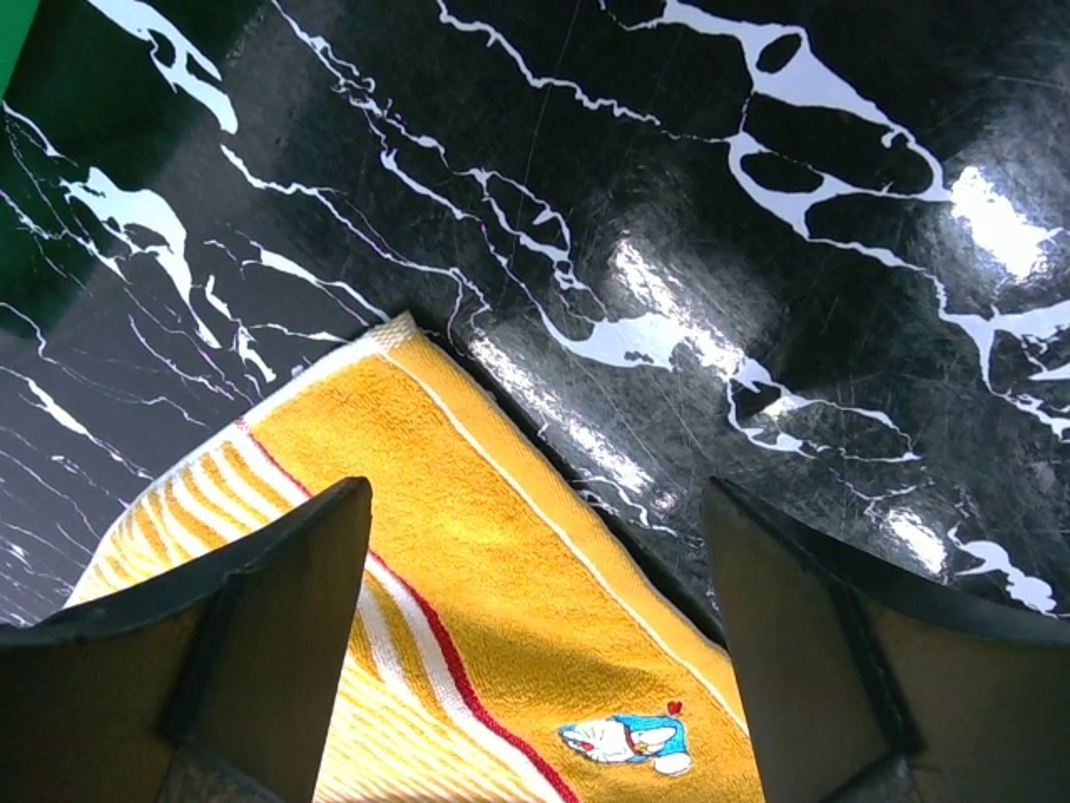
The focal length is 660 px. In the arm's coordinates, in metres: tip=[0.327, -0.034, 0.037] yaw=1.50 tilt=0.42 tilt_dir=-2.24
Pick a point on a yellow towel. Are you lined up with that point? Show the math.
Yellow towel: at (522, 668)
Going straight down, the gripper lands at: (573, 419)
Error right in the image ≈ -0.013 m
Error up in the image ≈ -0.108 m
Image right, in the arm's axes = (cos(yaw), sin(yaw)) = (cos(1.50), sin(1.50)) = (0.071, 0.997)
Image up, in the arm's axes = (-sin(yaw), cos(yaw)) = (-0.997, 0.071)
Move = error right × image right + error up × image up = -0.013 × (0.071, 0.997) + (-0.108) × (-0.997, 0.071) = (0.107, -0.021) m
Target = tip + move = (0.327, -0.034) + (0.107, -0.021) = (0.434, -0.055) m
Distance to move = √(0.107² + (-0.021)²) = 0.109 m
Lined up (within 0.02 m)? 0.109 ≥ 0.02, so no
